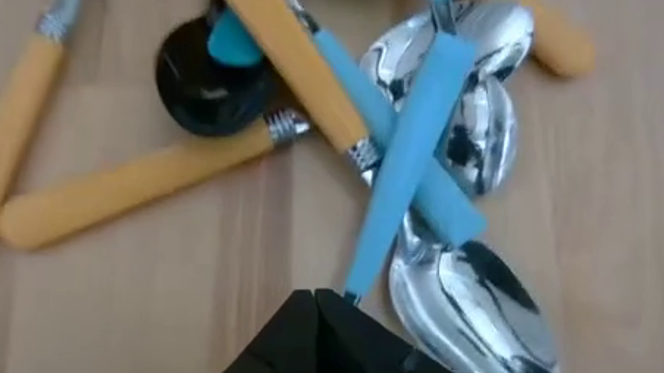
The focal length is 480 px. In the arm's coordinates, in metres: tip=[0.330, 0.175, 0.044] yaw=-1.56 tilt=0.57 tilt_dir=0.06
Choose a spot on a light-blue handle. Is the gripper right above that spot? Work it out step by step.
Light-blue handle: at (359, 285)
Going straight down, the gripper lands at: (300, 311)
Error right in the image ≈ 0.018 m
Error up in the image ≈ 0.008 m
Image right, in the arm's axes = (cos(yaw), sin(yaw)) = (cos(-1.56), sin(-1.56)) = (0.011, -1.000)
Image up, in the arm's axes = (-sin(yaw), cos(yaw)) = (1.000, 0.011)
Move = error right × image right + error up × image up = 0.018 × (0.011, -1.000) + 0.008 × (1.000, 0.011) = (0.008, -0.018) m
New position = tip + move = (0.330, 0.175) + (0.008, -0.018) = (0.338, 0.157) m
Length of the move = √(0.008² + (-0.018)²) = 0.01970 m
Lined up (within 0.02 m)? 0.01970 < 0.02, so yes
